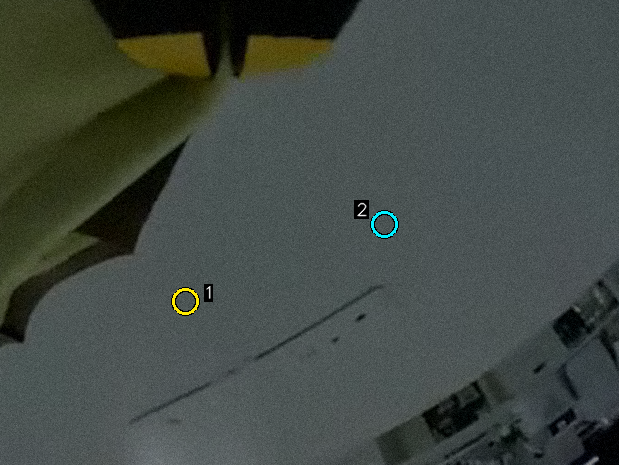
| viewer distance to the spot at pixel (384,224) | 0.272 meters |
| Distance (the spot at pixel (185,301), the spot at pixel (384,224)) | 0.148 meters |
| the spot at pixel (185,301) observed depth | 0.250 meters |
